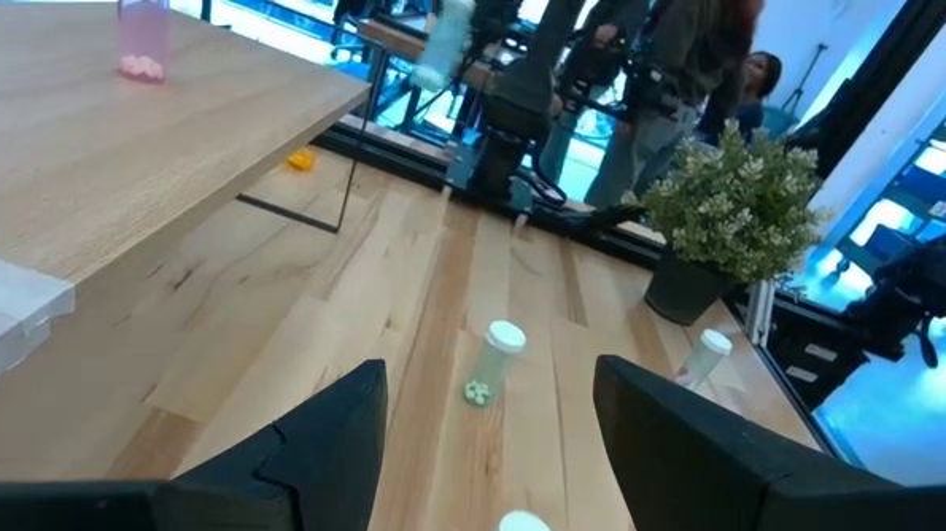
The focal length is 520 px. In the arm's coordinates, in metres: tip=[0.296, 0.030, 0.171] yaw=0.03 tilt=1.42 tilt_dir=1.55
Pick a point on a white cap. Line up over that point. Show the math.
White cap: at (506, 336)
Where the gripper would land: below the picture
Error right in the picture ~ 0.073 m
Error up in the picture ~ 0.206 m
Picture right, in the arm's axes = (cos(yaw), sin(yaw)) = (cos(0.03), sin(0.03)) = (1.000, 0.030)
Picture up, in the arm's axes = (-sin(yaw), cos(yaw)) = (-0.030, 1.000)
Move = error right * picture right + error up * picture up = 0.073 * (1.000, 0.030) + 0.206 * (-0.030, 1.000) = (0.067, 0.208) m
Goal = tip + move = (0.296, 0.030) + (0.067, 0.208) = (0.363, 0.238) m
Distance to move = sqrt(0.067**2 + 0.208**2) = 0.219 m
Lined up already (within 0.02 m)? 0.219 >= 0.02, so no
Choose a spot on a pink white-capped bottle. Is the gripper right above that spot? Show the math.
Pink white-capped bottle: at (142, 23)
Where the gripper would land: below the picture
Error right in the picture ~ -0.173 m
Error up in the picture ~ 0.203 m
Picture right, in the arm's axes = (cos(yaw), sin(yaw)) = (cos(0.03), sin(0.03)) = (1.000, 0.030)
Picture up, in the arm's axes = (-sin(yaw), cos(yaw)) = (-0.030, 1.000)
Move = error right * picture right + error up * picture up = -0.173 * (1.000, 0.030) + 0.203 * (-0.030, 1.000) = (-0.179, 0.198) m
Goal = tip + move = (0.296, 0.030) + (-0.179, 0.198) = (0.117, 0.228) m
Distance to move = sqrt((-0.179)**2 + 0.198**2) = 0.267 m
Lined up (within 0.02 m)? 0.267 >= 0.02, so no
